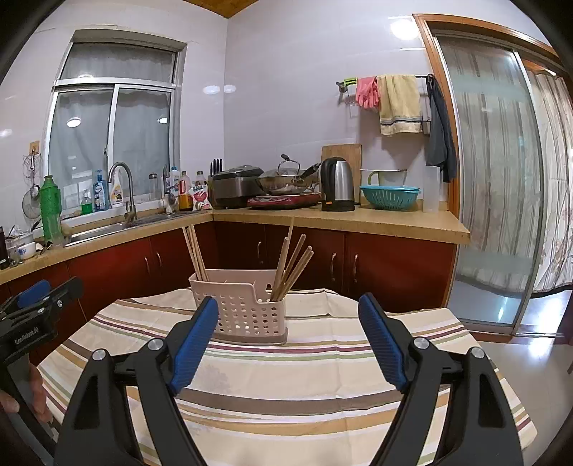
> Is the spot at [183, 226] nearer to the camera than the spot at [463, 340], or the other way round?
The spot at [463, 340].
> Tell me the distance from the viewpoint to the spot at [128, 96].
105.3 cm.
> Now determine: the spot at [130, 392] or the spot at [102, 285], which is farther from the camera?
The spot at [102, 285].
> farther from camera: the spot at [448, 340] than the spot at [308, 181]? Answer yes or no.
No.
